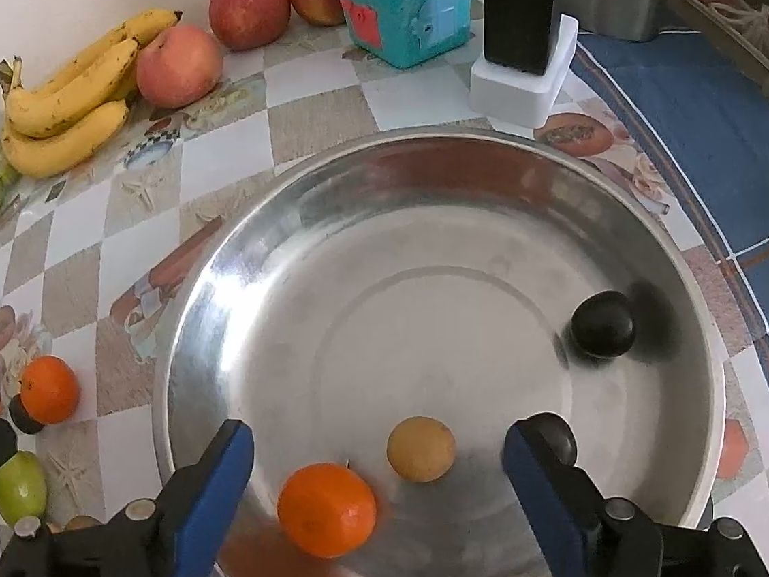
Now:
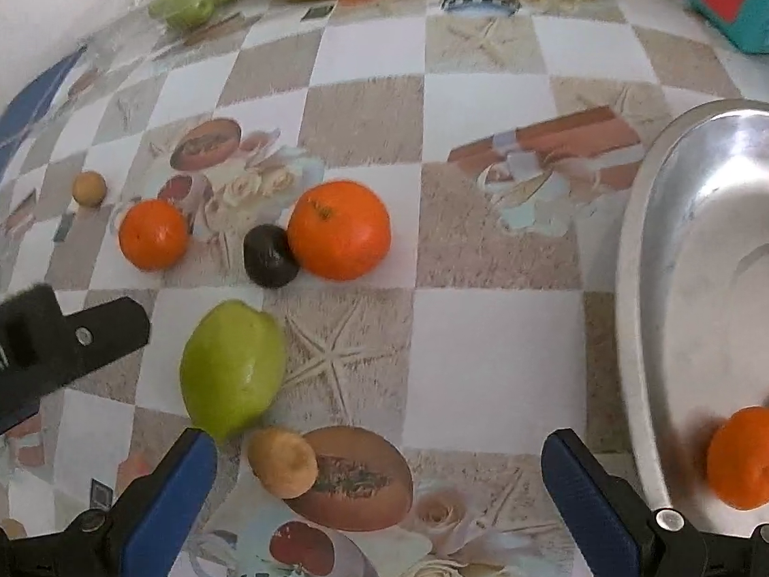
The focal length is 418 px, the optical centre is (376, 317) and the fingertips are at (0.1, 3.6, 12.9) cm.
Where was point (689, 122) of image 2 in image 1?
[234, 228]
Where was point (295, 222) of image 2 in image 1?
[22, 393]
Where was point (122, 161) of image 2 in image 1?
out of view
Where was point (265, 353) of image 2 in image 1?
[30, 477]
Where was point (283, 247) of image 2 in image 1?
[21, 410]
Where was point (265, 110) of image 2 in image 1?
[25, 294]
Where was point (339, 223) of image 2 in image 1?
[36, 391]
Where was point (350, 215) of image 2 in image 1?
[41, 384]
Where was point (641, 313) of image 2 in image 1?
[177, 414]
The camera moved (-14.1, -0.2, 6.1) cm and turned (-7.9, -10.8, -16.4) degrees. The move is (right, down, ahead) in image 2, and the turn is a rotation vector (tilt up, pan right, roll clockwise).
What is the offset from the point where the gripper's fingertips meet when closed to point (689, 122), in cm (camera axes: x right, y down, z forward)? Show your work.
Same point in image 1: (234, 228)
Lens distortion: too large to triangulate
Depth ~ 12.1 cm
Right of the camera ~ 12.8 cm
Down from the camera ~ -7.9 cm
From the fingertips = (right, down, depth) - fingertips = (12.8, -7.9, 12.1) - (0.1, 3.6, 12.9) = (12.7, -11.5, -0.8) cm
Is that point where the fingertips would close? no
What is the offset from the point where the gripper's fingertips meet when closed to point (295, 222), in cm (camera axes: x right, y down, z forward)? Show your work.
Same point in image 1: (22, 393)
Lens distortion: too large to triangulate
Depth ~ 15.1 cm
Right of the camera = (x - centre x) * depth / focal length = (295 - 376) * 15.1 / 418 = -2.9 cm
Down from the camera = (y - centre y) * depth / focal length = (222 - 317) * 15.1 / 418 = -3.4 cm
From the fingertips = (right, down, depth) - fingertips = (-2.9, -3.4, 15.1) - (0.1, 3.6, 12.9) = (-3.0, -7.0, 2.2) cm
Is that point where the fingertips would close? no
